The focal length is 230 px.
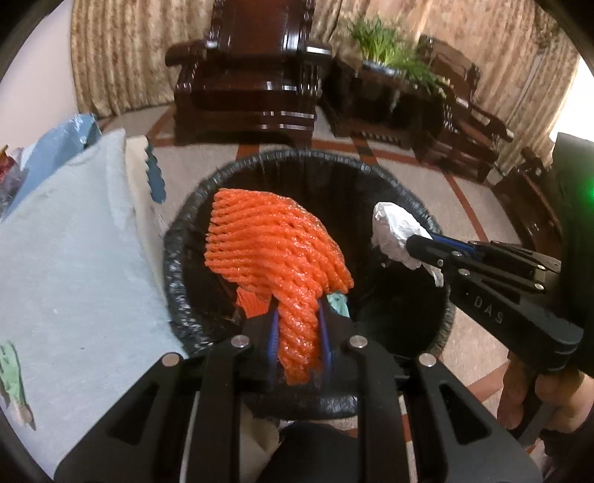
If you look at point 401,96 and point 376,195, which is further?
point 401,96

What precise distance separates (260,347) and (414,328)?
25.0 centimetres

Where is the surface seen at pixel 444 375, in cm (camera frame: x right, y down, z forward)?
(4.7, 4.2, 5.3)

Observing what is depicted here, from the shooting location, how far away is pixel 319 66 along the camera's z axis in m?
0.856

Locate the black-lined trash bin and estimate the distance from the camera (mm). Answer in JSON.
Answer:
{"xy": [178, 237], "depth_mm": 199}

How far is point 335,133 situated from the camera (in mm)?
1399

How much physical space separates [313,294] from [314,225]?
0.039 metres

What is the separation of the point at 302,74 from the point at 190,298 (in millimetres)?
1195

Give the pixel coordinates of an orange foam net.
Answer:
(274,245)

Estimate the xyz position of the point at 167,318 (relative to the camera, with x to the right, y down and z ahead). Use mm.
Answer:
(-118, 66, 171)

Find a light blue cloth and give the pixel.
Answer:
[67,260]

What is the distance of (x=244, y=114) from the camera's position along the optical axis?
103.0 cm

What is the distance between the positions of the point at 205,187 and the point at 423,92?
5.170 ft

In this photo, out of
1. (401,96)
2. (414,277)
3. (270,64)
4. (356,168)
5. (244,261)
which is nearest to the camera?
(244,261)

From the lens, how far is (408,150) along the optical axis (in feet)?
4.938

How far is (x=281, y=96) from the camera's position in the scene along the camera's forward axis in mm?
979

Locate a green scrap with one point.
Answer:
(13, 375)

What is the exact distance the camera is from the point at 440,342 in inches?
7.85

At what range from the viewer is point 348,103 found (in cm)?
121.1

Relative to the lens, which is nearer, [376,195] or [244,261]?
[244,261]

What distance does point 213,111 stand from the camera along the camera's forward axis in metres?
0.990
